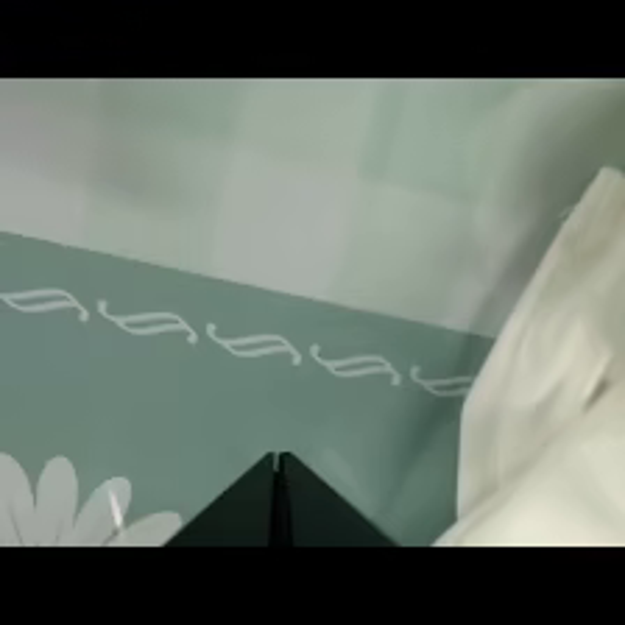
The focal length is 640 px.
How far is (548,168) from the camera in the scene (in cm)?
20.7

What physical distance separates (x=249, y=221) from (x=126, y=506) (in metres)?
0.117

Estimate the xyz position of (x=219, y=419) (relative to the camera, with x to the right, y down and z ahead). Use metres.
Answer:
(-0.019, 0.026, 0.229)

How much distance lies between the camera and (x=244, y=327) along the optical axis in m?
0.222

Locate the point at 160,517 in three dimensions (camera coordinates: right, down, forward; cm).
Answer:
(-4.3, 6.5, 24.5)

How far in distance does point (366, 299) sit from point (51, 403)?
11.4 cm

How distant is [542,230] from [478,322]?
37mm

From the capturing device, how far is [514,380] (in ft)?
0.760

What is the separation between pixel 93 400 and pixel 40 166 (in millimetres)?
81

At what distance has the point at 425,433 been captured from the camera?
240mm

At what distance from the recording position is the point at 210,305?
218mm

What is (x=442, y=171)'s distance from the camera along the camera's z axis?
0.674 feet

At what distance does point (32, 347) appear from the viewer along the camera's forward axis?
8.67 inches

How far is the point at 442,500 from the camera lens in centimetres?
25.1

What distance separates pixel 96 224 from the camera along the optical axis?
0.678 feet

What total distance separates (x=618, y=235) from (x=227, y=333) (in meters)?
0.136

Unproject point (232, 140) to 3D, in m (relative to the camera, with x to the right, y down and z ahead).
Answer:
(-0.012, -0.064, 0.199)

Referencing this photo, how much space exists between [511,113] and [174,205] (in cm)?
11.0
